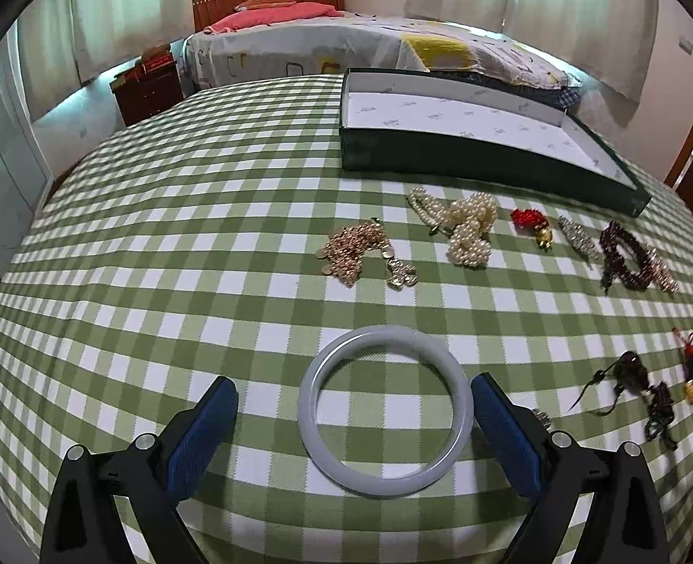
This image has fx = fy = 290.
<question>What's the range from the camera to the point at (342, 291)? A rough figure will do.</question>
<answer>14 cm</answer>
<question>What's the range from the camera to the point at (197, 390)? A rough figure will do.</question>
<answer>11 cm</answer>
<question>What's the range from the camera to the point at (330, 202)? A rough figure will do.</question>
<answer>18 cm</answer>
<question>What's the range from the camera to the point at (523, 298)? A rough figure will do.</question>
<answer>14 cm</answer>
